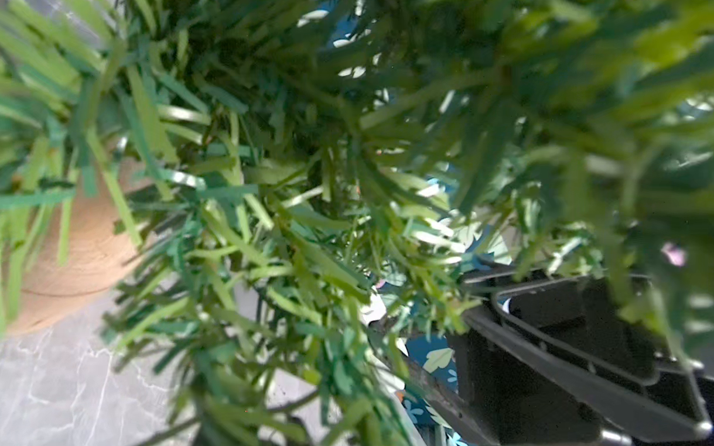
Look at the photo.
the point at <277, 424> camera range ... 3.1 in.
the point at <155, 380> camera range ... 7.9 in.
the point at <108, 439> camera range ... 6.5 in.
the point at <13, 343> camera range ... 5.5 in.
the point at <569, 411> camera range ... 7.0 in.
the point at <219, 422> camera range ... 3.0 in.
